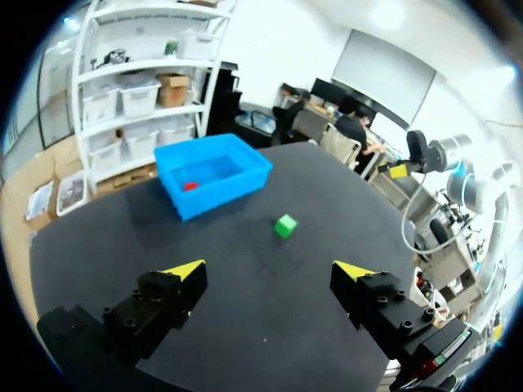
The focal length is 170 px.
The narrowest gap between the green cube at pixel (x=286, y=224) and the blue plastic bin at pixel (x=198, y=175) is 0.094 metres.
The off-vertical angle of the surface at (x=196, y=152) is 4°.
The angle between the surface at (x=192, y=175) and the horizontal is 3°.
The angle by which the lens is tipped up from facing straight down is 50°.
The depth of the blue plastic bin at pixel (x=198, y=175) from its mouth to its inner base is 0.068 metres.
